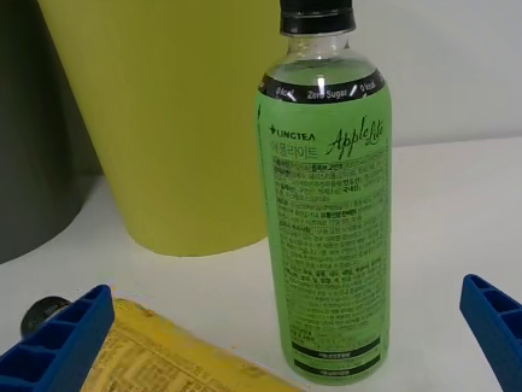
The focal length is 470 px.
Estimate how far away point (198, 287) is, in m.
0.34
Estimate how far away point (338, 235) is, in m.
0.21
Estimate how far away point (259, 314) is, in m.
0.31
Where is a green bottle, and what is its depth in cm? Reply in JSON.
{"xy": [324, 129], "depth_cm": 18.9}
